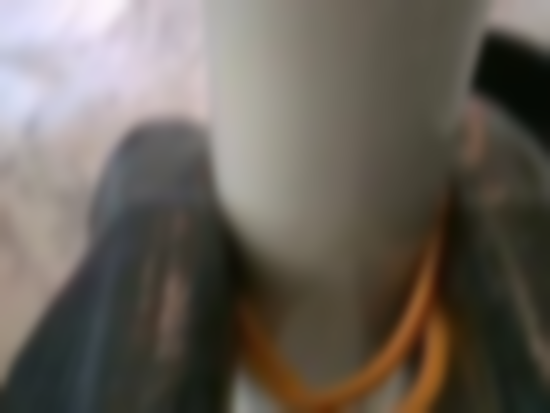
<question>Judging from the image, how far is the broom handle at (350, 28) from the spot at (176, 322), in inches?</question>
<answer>Roughly 1.0 inches.</answer>
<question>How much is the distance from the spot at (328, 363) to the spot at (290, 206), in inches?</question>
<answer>Estimated: 0.8 inches.</answer>
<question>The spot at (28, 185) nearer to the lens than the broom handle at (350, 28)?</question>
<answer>No</answer>
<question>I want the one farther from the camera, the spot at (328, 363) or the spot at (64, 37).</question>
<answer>The spot at (64, 37) is the farther one.</answer>
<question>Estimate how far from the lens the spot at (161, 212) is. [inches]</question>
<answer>Close to 2.8 inches.</answer>
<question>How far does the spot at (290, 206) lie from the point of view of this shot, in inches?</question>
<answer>Maybe 2.8 inches.</answer>
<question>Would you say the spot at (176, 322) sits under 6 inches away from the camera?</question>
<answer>Yes</answer>
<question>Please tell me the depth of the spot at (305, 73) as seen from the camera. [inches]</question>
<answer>2.4 inches or so.</answer>
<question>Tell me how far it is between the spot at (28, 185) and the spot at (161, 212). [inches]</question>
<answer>Approximately 44.1 inches.</answer>
